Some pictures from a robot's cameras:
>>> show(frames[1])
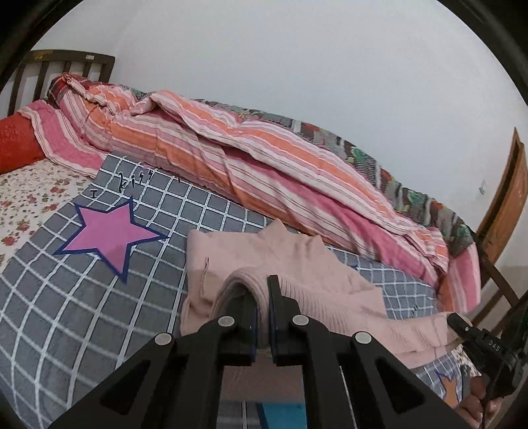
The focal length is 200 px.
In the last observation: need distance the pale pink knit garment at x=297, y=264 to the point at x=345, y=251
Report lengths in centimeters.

15.5 centimeters

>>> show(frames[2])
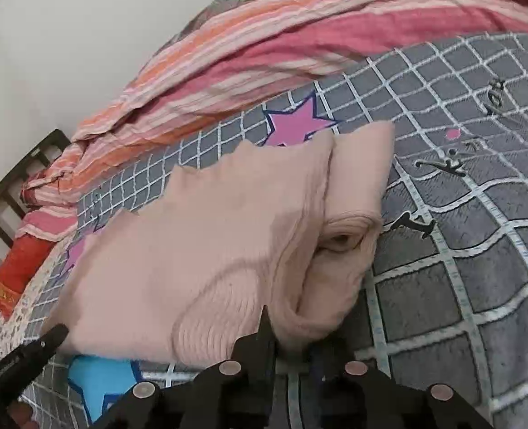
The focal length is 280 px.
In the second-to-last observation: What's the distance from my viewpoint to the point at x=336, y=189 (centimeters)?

42.7 centimeters

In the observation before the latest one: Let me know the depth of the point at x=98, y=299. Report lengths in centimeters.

16.1 centimeters

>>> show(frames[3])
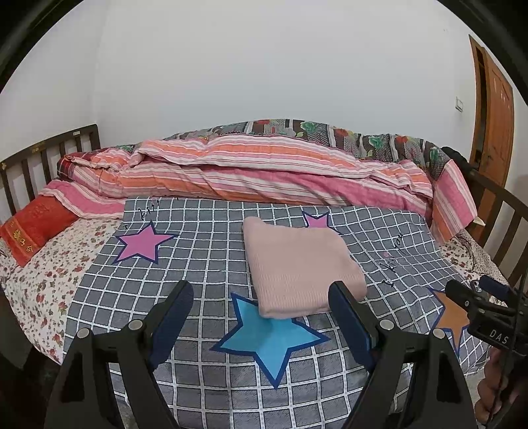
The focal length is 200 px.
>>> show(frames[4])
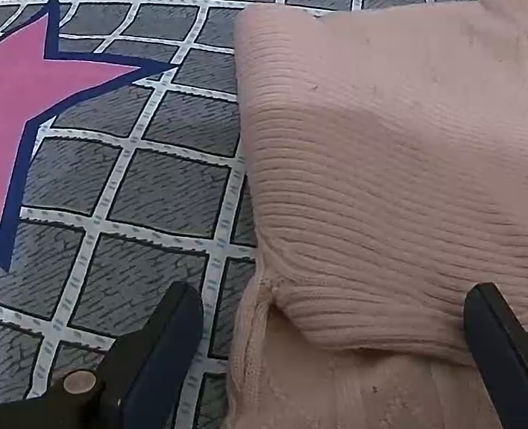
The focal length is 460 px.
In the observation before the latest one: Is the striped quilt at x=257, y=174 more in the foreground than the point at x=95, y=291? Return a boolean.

False

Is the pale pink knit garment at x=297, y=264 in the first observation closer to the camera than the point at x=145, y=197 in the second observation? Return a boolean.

True

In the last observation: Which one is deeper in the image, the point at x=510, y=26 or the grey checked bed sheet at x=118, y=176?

The point at x=510, y=26

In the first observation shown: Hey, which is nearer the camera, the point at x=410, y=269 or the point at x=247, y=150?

The point at x=247, y=150

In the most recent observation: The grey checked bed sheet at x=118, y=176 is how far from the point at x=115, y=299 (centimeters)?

4.9 centimeters

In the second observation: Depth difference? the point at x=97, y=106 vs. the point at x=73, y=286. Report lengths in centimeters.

66.7 centimeters

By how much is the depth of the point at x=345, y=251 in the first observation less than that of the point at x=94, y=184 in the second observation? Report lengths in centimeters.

19.3 centimeters

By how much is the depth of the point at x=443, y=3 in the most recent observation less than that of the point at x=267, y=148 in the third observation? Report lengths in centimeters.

36.5 centimeters

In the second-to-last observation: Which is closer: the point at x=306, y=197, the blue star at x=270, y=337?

The blue star at x=270, y=337

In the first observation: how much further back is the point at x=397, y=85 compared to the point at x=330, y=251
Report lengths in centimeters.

8.8 centimeters

